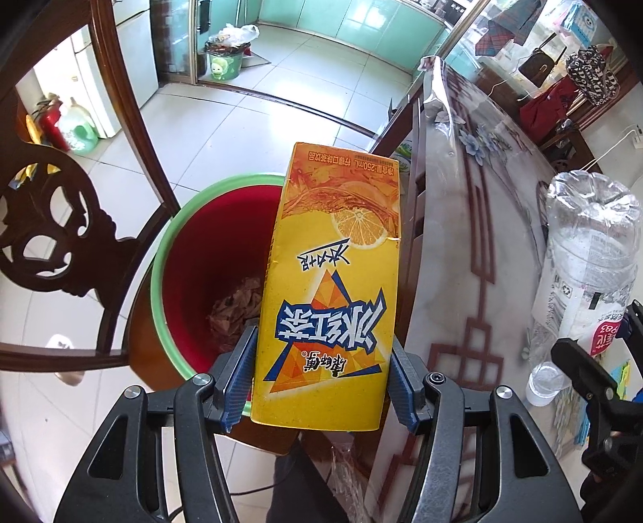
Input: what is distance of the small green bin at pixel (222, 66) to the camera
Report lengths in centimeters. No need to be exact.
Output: Roughly 105 centimeters from the viewpoint.
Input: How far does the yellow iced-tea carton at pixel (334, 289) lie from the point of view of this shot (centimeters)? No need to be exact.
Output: Depth: 10 centimeters.
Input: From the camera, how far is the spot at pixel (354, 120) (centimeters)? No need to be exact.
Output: 129 centimeters from the camera.
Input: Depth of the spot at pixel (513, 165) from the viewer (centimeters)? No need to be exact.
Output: The spot at pixel (513, 165) sits about 32 centimeters away.
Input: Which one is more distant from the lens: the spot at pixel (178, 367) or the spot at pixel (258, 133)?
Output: The spot at pixel (258, 133) is further away.
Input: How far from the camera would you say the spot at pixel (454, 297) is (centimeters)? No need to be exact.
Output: Close to 19 centimeters.
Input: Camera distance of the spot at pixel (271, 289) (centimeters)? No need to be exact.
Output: It's about 9 centimeters away.
